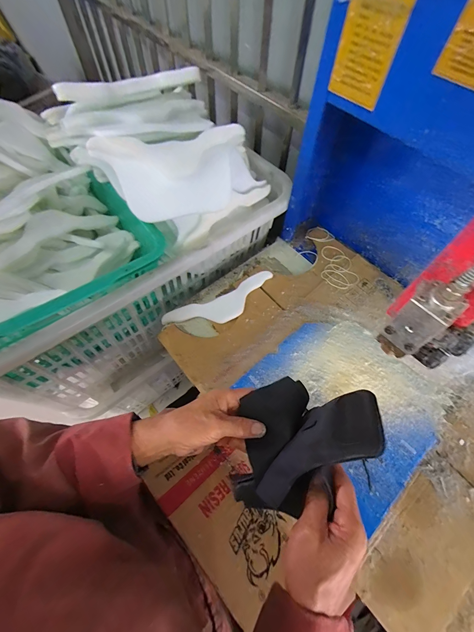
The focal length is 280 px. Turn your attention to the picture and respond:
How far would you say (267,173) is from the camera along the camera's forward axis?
670mm

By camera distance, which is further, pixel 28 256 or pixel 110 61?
pixel 110 61

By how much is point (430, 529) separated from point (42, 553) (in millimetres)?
502

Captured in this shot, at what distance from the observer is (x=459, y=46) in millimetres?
289

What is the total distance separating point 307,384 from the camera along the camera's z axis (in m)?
0.51

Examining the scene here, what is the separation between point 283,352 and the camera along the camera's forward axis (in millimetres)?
542

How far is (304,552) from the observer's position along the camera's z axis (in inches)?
10.05

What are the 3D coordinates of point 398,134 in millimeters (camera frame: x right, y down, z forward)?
(218, -244, 374)

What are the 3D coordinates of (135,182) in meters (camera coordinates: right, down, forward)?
(-0.167, -0.220, 0.460)

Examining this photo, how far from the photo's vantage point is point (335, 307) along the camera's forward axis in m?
0.60

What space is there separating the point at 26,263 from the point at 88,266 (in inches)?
4.20

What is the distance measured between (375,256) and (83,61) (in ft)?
5.56

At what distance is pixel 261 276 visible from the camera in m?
0.62

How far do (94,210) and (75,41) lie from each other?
1310 mm

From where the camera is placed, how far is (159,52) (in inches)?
36.26

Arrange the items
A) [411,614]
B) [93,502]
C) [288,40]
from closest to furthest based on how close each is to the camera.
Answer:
1. [93,502]
2. [411,614]
3. [288,40]

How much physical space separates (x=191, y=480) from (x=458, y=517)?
1.378 ft

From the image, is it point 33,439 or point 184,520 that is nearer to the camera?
point 33,439

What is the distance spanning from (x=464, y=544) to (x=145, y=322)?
0.67m

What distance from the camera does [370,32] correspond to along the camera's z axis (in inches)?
13.34

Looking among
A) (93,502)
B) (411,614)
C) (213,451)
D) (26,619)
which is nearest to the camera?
(26,619)

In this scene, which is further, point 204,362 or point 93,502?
point 204,362

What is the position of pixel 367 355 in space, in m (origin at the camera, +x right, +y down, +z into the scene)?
(0.253, 0.076, 0.540)
